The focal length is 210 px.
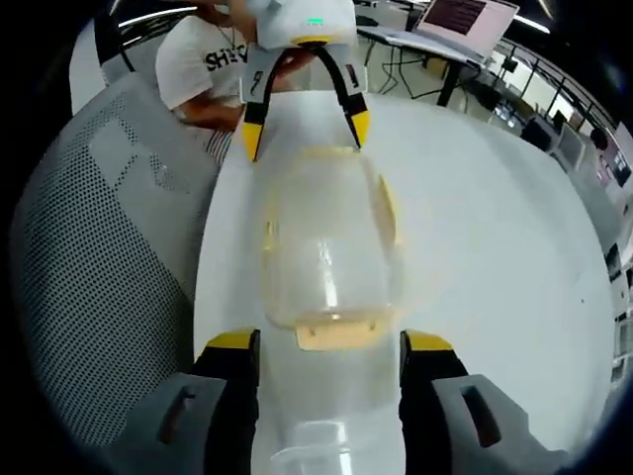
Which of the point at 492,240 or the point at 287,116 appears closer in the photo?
the point at 492,240

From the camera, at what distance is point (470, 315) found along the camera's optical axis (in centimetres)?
15.0

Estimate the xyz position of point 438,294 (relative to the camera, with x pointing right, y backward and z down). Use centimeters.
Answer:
(9.9, -15.9, 4.7)

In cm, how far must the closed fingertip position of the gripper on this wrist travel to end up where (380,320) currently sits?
3.7

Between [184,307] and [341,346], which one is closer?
[341,346]

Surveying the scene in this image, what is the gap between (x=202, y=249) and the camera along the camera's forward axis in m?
0.17

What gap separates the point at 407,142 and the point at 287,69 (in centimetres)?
19.0

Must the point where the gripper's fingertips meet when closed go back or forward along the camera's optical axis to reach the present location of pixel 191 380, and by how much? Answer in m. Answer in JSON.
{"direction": "back", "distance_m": 0.076}

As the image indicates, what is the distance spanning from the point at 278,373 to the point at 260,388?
1.9 centimetres

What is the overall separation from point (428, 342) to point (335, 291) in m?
0.08

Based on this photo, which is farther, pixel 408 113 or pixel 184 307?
pixel 408 113

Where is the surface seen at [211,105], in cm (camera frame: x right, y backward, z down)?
(-31.2, -42.5, -37.1)

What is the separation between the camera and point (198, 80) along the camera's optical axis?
1.114ft

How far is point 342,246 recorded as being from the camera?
0.18 meters

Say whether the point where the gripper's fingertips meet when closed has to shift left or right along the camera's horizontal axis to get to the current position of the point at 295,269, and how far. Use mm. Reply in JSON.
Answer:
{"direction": "left", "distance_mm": 35}

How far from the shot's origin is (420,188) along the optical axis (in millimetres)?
217

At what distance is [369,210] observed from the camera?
19.6 centimetres

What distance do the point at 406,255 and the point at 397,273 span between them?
0.81 inches

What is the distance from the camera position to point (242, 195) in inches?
7.80

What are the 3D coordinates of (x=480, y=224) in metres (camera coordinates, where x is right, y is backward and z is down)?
(0.185, -0.200, -0.019)

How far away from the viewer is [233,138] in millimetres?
247

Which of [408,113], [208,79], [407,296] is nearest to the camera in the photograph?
[407,296]

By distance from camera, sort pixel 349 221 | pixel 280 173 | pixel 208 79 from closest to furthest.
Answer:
pixel 349 221 → pixel 280 173 → pixel 208 79

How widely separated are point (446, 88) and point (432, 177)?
546 millimetres

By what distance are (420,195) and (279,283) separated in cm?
17.2

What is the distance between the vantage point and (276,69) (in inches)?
5.93

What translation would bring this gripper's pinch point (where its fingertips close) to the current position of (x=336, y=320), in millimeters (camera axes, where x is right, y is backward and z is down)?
(-3, -17, 3)
